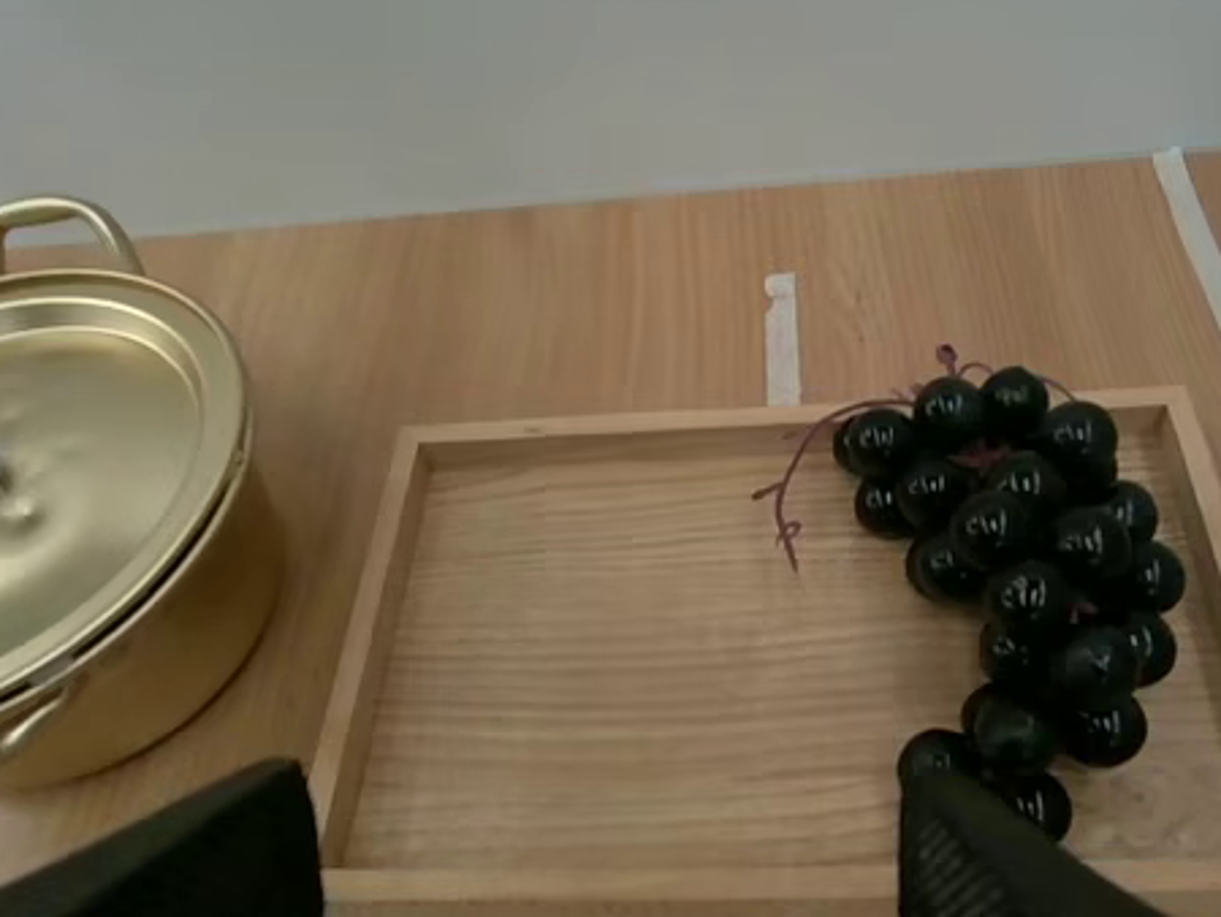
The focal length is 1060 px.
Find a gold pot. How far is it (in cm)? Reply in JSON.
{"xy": [63, 541], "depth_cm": 28.2}
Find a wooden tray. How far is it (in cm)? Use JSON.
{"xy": [601, 717], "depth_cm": 30.6}
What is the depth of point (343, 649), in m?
0.310
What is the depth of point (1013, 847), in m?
0.092
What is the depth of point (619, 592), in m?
0.330
